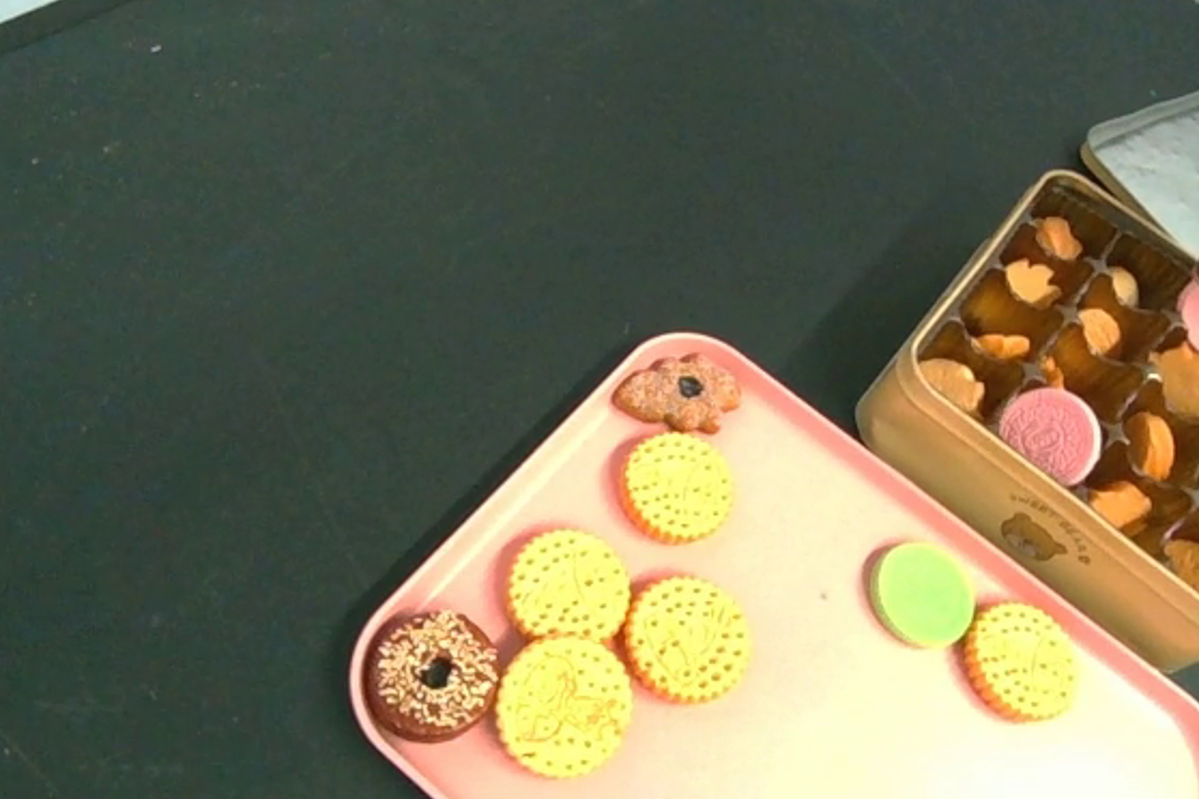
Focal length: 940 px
To get to the pink tray at <847, 772> in this view, which way must the gold tin at <1032, 514> slide, left or right?
A: left
B: right
A
Which side of the plain orange cookie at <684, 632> is the gold tin at <1032, 514> on in the image, left or right?
A: left
B: right
B
Does the plain orange cookie come in narrower than 100mm?
A: Yes
B: No
A
On the screen, to get to the plain orange cookie, which vertical direction does the pink tray at <847, 772> need to take?
A: up
B: down
A
relative to the pink tray at <847, 772>, is the gold tin at <1032, 514> down or up in the photo
A: down
B: up
B
